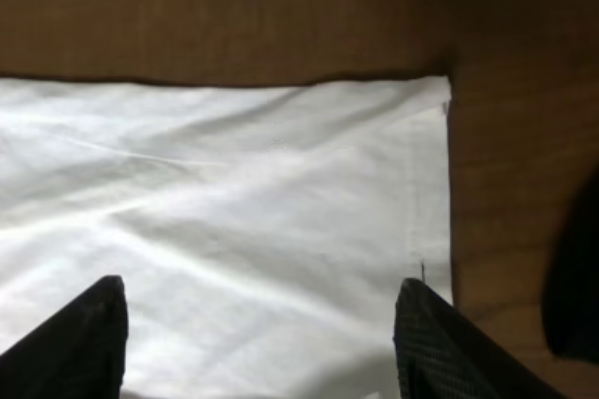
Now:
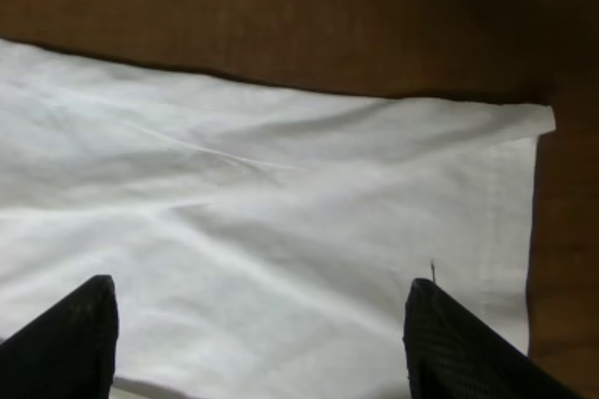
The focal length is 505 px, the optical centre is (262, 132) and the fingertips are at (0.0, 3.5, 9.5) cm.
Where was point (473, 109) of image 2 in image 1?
[380, 87]
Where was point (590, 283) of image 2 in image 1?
[511, 245]
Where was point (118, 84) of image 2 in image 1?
[48, 101]
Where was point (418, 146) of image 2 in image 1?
[331, 129]
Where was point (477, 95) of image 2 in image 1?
[386, 73]
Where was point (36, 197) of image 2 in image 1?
out of view
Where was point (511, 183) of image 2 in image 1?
[426, 156]
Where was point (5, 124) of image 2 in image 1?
out of view
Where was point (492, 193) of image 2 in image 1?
[409, 167]
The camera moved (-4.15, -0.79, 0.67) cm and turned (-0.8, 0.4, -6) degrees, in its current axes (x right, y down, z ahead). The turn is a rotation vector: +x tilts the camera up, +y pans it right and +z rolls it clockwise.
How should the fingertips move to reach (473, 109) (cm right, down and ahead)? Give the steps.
Match in image 1: (380, 87)
Lens distortion: small
With the camera's turn undone = (380, 87) rotated by (0.8, -0.4, 6) degrees = (381, 92)
Shift in x = 381 - 473 = -92 px
Pixels from centre = 381 - 262 = 119 px
Depth = (focal length · move right - pixels from centre · move ahead) / shift = (505 · (-4.15) - 119 · 0.67) / (-92) = (-2095.75 - 79.73) / (-92) = -2175.48 / (-92) = 23.6 cm
Right of the camera = (x - centre x) · depth / focal length = (473 - 262) · 23.6 / 505 = 9.9 cm
Down from the camera = (y - centre y) · depth / focal length = (109 - 132) · 23.6 / 505 = -1.1 cm
Offset = (right, down, depth) - fingertips = (9.9, -1.1, 23.6) - (0.0, 3.5, 9.5) = (9.9, -4.6, 14.1) cm
Would closing now pinch that exact spot? no
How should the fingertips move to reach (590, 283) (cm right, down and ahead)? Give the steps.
Match in image 1: (511, 245)
Lens distortion: small
With the camera's turn undone = (511, 245) rotated by (0.8, -0.4, 6) degrees = (493, 262)
Shift in x = 493 - 590 = -97 px
Pixels from centre = 493 - 262 = 231 px
Depth = (focal length · move right - pixels from centre · move ahead) / shift = (505 · (-4.15) - 231 · 0.67) / (-97) = (-2095.75 - 154.77) / (-97) = -2250.52 / (-97) = 23.2 cm
Right of the camera ≈ 15.2 cm
Down from the camera ≈ 7.0 cm
Offset = (right, down, depth) - fingertips = (15.2, 7.0, 23.2) - (0.0, 3.5, 9.5) = (15.2, 3.5, 13.7) cm
Would closing now pinch that exact spot? no
